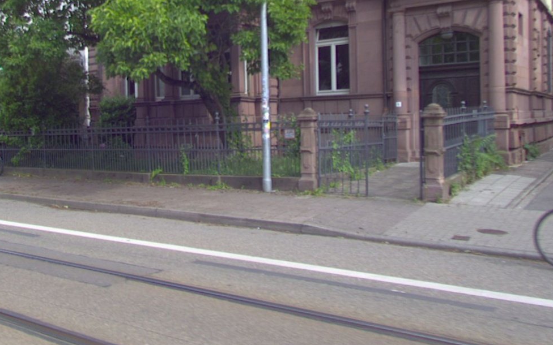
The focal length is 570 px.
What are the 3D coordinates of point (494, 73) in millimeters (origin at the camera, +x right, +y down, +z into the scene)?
(5449, -2469, 15281)

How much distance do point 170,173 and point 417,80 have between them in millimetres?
7387

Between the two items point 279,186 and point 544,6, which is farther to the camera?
point 544,6

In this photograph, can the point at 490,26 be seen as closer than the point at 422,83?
Yes

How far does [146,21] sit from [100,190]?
17.2ft

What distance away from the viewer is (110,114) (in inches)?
775

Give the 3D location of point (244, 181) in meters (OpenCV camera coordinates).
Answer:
(-0.73, 0.19, 12.52)

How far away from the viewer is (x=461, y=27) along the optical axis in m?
15.7

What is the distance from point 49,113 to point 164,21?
7.41m

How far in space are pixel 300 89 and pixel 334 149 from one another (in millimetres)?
5849

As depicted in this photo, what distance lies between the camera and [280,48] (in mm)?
12270

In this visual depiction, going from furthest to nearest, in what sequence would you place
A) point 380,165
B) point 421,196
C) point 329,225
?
point 380,165
point 421,196
point 329,225

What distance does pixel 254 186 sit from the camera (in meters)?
12.4

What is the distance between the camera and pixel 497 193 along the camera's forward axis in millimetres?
11635

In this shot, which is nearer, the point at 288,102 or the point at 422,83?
the point at 422,83

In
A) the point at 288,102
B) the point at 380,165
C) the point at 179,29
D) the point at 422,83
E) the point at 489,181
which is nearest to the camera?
the point at 179,29

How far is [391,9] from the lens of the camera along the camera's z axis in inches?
641

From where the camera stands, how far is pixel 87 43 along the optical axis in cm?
1475

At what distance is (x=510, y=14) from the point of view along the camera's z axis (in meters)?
15.2

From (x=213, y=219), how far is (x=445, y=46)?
31.4 feet

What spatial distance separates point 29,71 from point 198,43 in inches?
214

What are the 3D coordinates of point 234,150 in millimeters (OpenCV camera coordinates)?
(-1145, -576, 15183)

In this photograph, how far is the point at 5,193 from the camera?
14.0 meters
